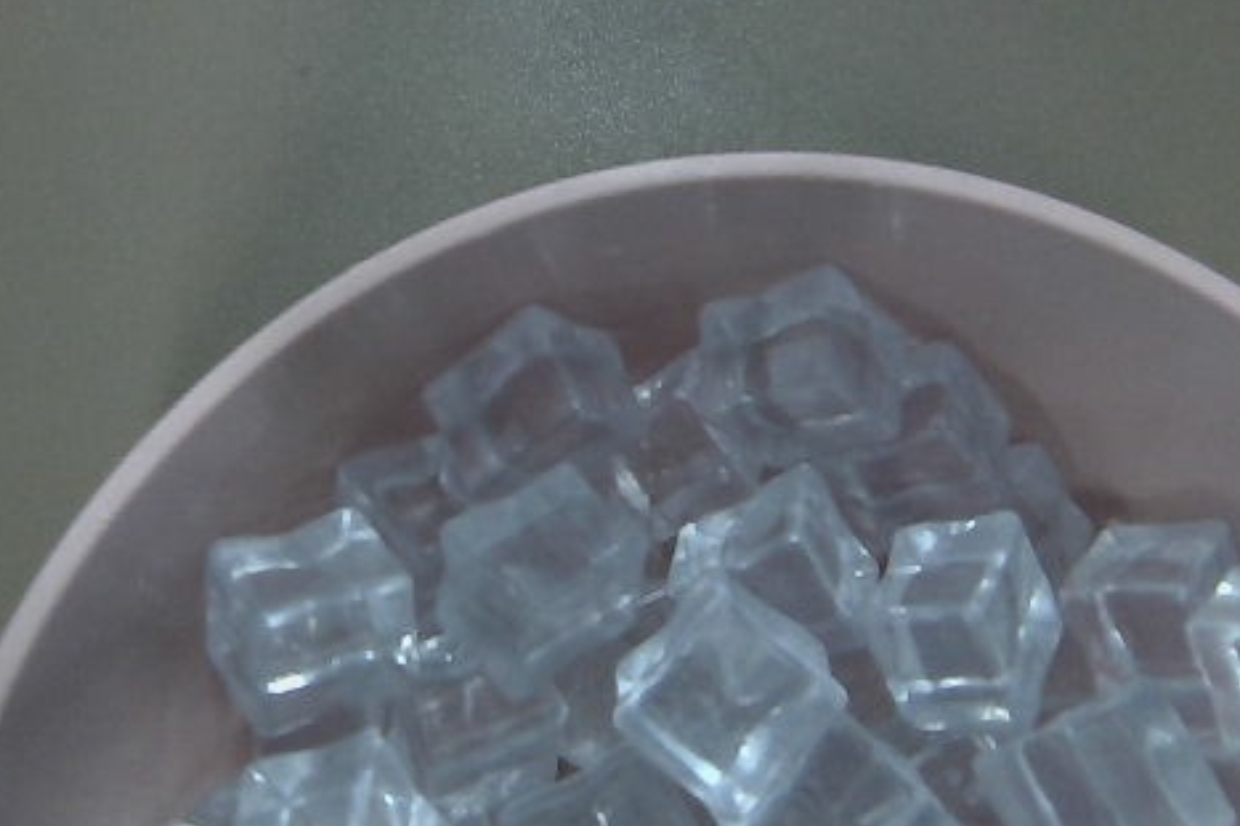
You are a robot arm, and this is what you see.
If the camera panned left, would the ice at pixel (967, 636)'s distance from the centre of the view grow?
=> Yes
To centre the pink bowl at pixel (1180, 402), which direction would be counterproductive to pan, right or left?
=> Left
